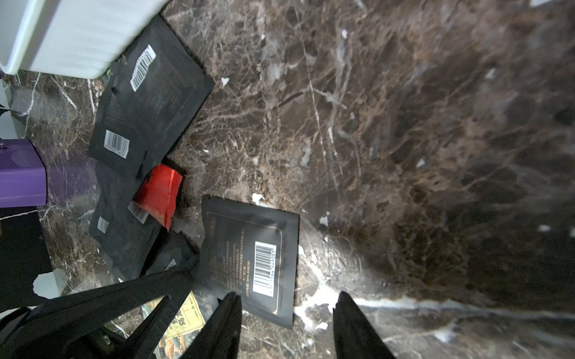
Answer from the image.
the black barcoded tea bag at x=248, y=255 left or right of hand: left
the white storage box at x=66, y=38 left or right of hand: left
camera-to-black barcoded tea bag at x=248, y=255 distance: 0.15 m
the white storage box depth (from camera): 0.15 m
up-down alignment to the white storage box, tool frame: up by 0.11 m
